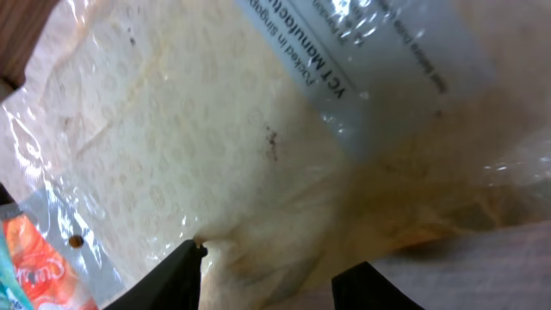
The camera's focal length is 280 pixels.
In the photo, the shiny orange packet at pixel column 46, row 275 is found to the left of the gripper.
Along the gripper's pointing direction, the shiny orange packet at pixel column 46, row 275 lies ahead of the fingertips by 1.7 inches.
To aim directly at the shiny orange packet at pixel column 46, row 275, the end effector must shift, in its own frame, down.
